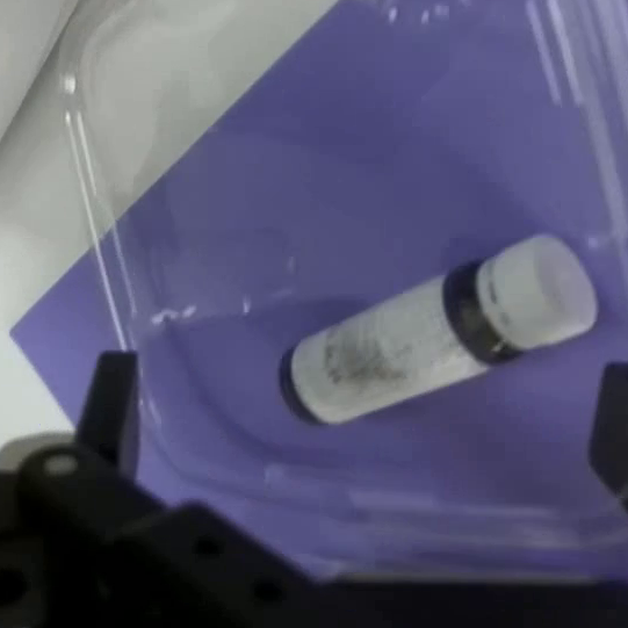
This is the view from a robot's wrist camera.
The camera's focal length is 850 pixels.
In reality, the bottle cap @ <535, 291> is 0.02 m wide.
distance from the lid @ <349, 85> to the bottle cap @ <535, 291> is roughly 0.07 m
Measured from the camera, the closer of the lid @ <349, 85> and the bottle cap @ <535, 291> is the bottle cap.
